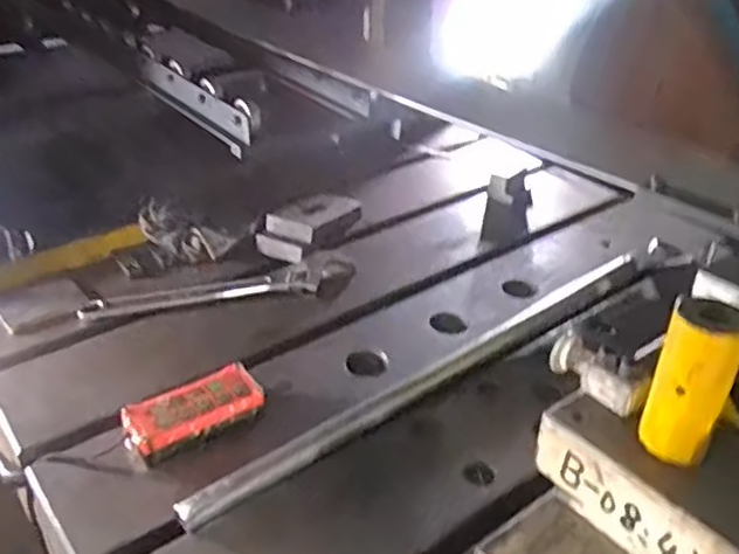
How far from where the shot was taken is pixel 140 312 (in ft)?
3.73

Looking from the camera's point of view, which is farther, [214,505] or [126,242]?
[126,242]

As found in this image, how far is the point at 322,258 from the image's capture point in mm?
1238

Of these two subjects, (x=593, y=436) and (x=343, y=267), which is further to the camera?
(x=343, y=267)

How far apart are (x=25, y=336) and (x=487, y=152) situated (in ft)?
3.75

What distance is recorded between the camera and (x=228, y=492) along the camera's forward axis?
822 millimetres

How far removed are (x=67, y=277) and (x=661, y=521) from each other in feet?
3.48

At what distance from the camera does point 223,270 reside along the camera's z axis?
1336mm

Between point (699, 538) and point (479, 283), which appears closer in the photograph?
point (699, 538)

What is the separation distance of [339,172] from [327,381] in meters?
0.49

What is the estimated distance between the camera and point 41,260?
123.0 centimetres

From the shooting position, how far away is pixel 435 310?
3.814ft

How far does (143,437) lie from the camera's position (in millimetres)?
874

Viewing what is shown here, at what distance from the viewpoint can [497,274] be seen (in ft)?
4.19

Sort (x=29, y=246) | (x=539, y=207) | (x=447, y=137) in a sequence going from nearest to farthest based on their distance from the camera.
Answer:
(x=29, y=246), (x=539, y=207), (x=447, y=137)

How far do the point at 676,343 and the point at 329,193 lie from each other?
3.003 ft

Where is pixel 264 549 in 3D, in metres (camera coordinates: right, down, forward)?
(-0.112, 0.291, 0.780)

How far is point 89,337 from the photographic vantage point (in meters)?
1.10

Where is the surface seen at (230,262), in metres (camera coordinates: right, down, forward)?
(-0.254, -0.027, 1.340)

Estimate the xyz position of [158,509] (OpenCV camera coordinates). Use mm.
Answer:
(-254, 279, 879)

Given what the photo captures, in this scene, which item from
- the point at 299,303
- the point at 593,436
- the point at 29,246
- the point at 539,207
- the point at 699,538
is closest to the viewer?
the point at 699,538

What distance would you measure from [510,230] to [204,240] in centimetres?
59.2

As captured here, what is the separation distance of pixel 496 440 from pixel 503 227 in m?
0.63
